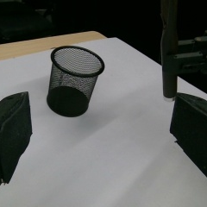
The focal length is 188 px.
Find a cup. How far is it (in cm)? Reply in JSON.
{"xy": [74, 79], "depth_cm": 28.7}
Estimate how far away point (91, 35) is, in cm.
68.3
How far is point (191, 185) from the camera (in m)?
0.303
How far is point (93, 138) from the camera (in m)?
0.325
